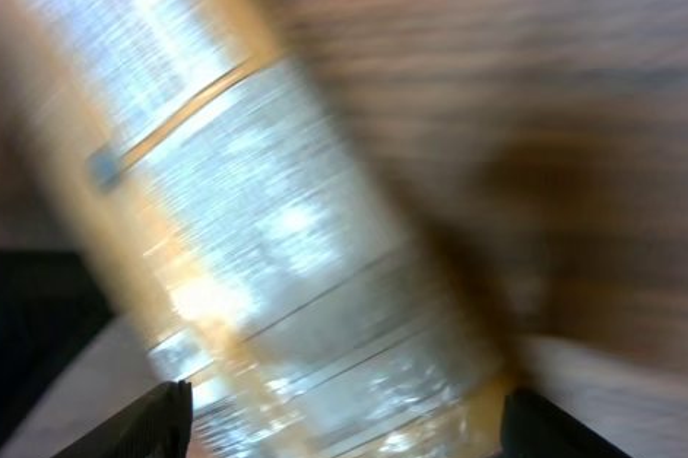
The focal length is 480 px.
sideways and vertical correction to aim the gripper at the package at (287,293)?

0.015m to the left / 0.012m up

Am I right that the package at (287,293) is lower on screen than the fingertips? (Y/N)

N

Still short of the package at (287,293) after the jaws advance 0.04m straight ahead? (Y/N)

N

